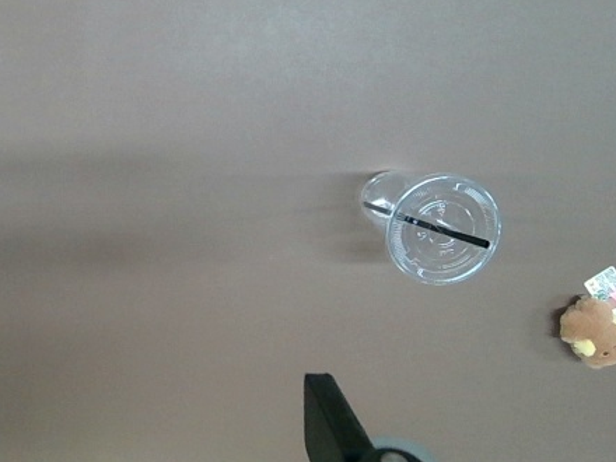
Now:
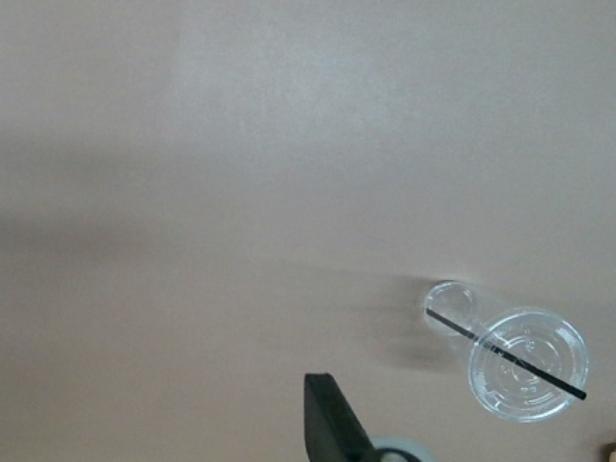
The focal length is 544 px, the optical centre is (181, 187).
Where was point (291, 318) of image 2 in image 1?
[236, 229]
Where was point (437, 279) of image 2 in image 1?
[371, 171]
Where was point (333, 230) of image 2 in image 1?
[262, 138]
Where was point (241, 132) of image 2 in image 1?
[158, 55]
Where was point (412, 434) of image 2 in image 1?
[369, 326]
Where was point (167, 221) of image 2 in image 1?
[102, 153]
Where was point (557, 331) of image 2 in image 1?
[466, 191]
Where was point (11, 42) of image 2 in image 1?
out of view
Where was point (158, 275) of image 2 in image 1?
[102, 205]
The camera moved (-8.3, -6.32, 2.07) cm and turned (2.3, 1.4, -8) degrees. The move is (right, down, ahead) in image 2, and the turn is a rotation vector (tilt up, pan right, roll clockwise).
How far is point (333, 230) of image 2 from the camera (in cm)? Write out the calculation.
In image 1: (262, 138)
Lens distortion: small
Corrected for the turn = (262, 138) rotated by (-2.3, -1.4, 8) degrees = (253, 171)
Disparity in x = 253 - 333 = -80 px
Pixels from centre = 253 - 181 = 72 px
Depth = (focal length * move right - pixels from centre * move ahead) / disparity = (544 * (-8.3) - 72 * 2.07) / (-80) = (-4515.2 - 149.04) / (-80) = -4664.24 / (-80) = 58.3 cm
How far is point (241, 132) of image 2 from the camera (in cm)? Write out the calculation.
In image 1: (158, 55)
Lens distortion: small
Corrected for the turn = (158, 55) rotated by (-2.3, -1.4, 8) degrees = (162, 75)
Disparity in x = 162 - 241 = -79 px
Pixels from centre = 162 - 181 = -19 px
Depth = (focal length * move right - pixels from centre * move ahead) / disparity = (544 * (-8.3) - (-19) * 2.07) / (-79) = (-4515.2 - (-39.33)) / (-79) = -4475.87 / (-79) = 56.7 cm
